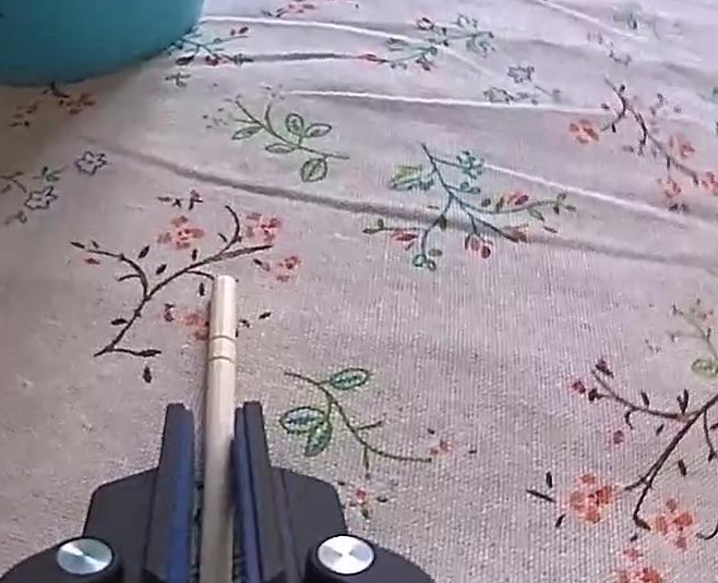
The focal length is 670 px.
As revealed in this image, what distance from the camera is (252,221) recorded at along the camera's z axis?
17.0 cm

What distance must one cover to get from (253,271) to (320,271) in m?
0.016

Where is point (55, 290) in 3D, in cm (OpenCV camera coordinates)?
(-7.3, 0.0, 15.0)

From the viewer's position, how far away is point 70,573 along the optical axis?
68mm

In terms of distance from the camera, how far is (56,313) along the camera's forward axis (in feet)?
0.478

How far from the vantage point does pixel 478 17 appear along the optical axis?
0.789 ft

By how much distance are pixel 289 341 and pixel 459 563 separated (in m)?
0.061

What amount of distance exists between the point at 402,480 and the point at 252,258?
66 mm

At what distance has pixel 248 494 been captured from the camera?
0.093 meters

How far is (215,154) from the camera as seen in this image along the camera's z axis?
0.185 m

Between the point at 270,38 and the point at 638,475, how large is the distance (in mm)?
181

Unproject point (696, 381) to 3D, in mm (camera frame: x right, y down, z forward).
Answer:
(82, 22, 147)

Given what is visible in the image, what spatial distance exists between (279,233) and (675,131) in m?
0.141

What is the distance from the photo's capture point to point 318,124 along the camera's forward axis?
19.5 cm

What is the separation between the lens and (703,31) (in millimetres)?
252

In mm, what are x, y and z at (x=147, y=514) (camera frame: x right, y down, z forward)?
(-28, 31, 85)

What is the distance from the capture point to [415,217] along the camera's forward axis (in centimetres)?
17.4

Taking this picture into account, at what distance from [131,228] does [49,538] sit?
0.083 meters

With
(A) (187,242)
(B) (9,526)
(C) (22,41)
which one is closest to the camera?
(B) (9,526)

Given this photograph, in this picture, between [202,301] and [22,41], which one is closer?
[202,301]

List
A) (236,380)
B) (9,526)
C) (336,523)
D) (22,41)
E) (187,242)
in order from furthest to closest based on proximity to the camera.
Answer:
(22,41)
(187,242)
(236,380)
(9,526)
(336,523)

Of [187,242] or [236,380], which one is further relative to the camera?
[187,242]
